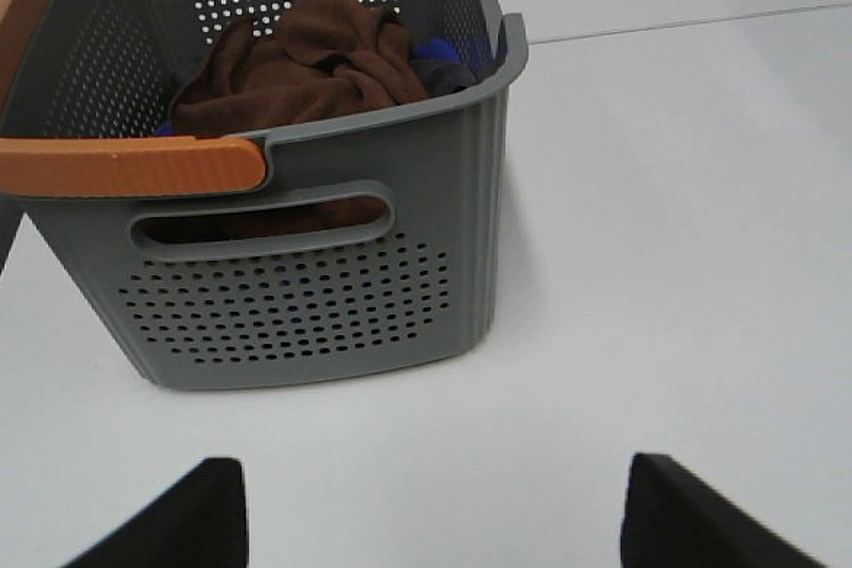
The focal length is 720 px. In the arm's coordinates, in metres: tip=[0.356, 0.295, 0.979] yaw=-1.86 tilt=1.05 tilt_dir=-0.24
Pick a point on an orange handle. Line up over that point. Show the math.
Orange handle: pixel (109, 160)
Where the gripper would land: below the picture
Offset right in the picture ~ -0.136 m
Offset up in the picture ~ 0.186 m
Picture right, in the arm's axes = (cos(yaw), sin(yaw)) = (cos(-1.86), sin(-1.86)) = (-0.285, -0.958)
Picture up, in the arm's axes = (-sin(yaw), cos(yaw)) = (0.958, -0.285)
Move = offset right * picture right + offset up * picture up = -0.136 * (-0.285, -0.958) + 0.186 * (0.958, -0.285) = (0.217, 0.077) m
Target = tip + move = (0.356, 0.295) + (0.217, 0.077) = (0.573, 0.372) m
Length of the move = sqrt(0.217**2 + 0.077**2) = 0.230 m
Already lined up (within 0.02 m)? 0.230 >= 0.02, so no
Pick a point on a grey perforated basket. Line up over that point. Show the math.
Grey perforated basket: pixel (305, 292)
Where the gripper would land: below the picture
Offset right in the picture ~ -0.076 m
Offset up in the picture ~ 0.198 m
Picture right, in the arm's axes = (cos(yaw), sin(yaw)) = (cos(-1.86), sin(-1.86)) = (-0.285, -0.958)
Picture up, in the arm's axes = (-sin(yaw), cos(yaw)) = (0.958, -0.285)
Move = offset right * picture right + offset up * picture up = -0.076 * (-0.285, -0.958) + 0.198 * (0.958, -0.285) = (0.211, 0.016) m
Target = tip + move = (0.356, 0.295) + (0.211, 0.016) = (0.567, 0.311) m
Length of the move = sqrt(0.211**2 + 0.016**2) = 0.212 m
Already lined up (within 0.02 m)? 0.212 >= 0.02, so no
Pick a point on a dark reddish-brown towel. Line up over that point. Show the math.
Dark reddish-brown towel: pixel (296, 72)
Where the gripper would land: below the picture
Offset right in the picture ~ -0.101 m
Offset up in the picture ~ 0.389 m
Picture right, in the arm's axes = (cos(yaw), sin(yaw)) = (cos(-1.86), sin(-1.86)) = (-0.285, -0.958)
Picture up, in the arm's axes = (-sin(yaw), cos(yaw)) = (0.958, -0.285)
Move = offset right * picture right + offset up * picture up = -0.101 * (-0.285, -0.958) + 0.389 * (0.958, -0.285) = (0.401, -0.014) m
Target = tip + move = (0.356, 0.295) + (0.401, -0.014) = (0.757, 0.281) m
Length of the move = sqrt(0.401**2 + (-0.014)**2) = 0.401 m
Already lined up (within 0.02 m)? 0.401 >= 0.02, so no
